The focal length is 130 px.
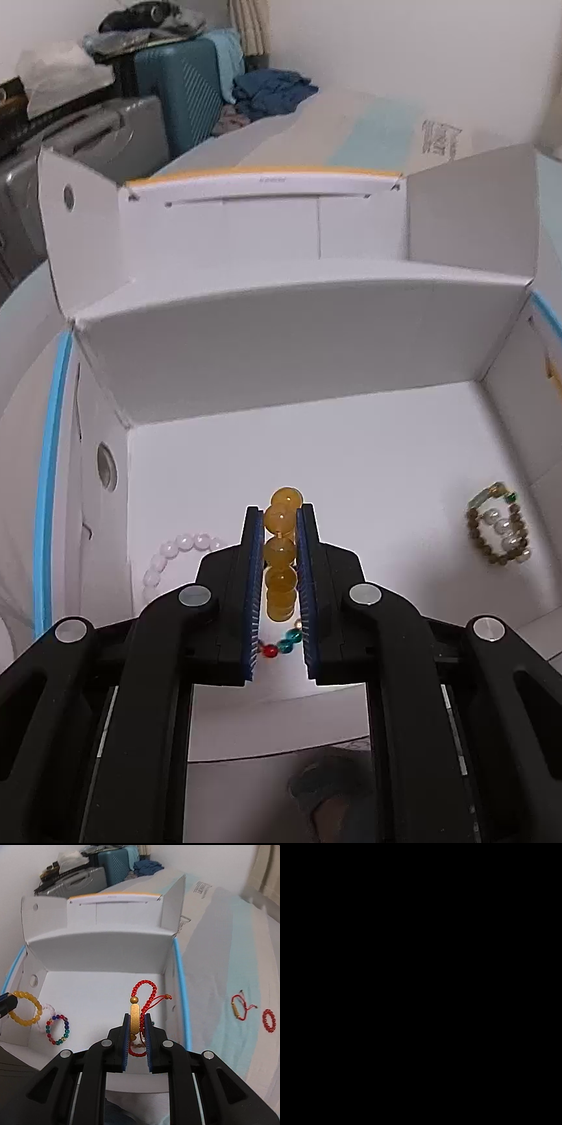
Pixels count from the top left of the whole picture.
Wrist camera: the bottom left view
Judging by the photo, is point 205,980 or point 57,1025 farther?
point 205,980

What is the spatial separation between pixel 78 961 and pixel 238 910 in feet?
2.881

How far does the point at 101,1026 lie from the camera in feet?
0.830

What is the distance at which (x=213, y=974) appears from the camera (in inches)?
12.60

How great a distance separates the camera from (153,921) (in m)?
0.410

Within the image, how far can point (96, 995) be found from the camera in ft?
0.941

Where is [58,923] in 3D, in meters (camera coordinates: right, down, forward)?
(-0.271, -0.204, 0.343)

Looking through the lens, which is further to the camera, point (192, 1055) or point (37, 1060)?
point (37, 1060)

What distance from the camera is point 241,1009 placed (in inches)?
10.42

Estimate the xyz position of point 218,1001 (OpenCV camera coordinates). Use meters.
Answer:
(0.188, 0.041, 0.279)

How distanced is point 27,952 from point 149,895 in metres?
0.400

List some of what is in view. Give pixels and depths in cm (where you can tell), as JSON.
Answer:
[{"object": "gold bar", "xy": [135, 1014], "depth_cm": 11.8}, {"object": "red bead bracelet", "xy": [268, 1020]}, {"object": "red cord bracelet", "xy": [241, 1006]}, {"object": "striped bed cover", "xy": [243, 952], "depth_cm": 37.7}, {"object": "multicoloured bead bracelet", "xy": [57, 1027]}]

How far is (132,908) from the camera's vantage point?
1.283 ft

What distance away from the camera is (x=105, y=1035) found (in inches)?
9.62

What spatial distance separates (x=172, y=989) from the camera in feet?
0.728

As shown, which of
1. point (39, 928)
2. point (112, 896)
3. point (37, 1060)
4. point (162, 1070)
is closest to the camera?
point (162, 1070)

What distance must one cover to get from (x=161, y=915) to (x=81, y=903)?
287 mm

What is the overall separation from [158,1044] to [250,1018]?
332 millimetres
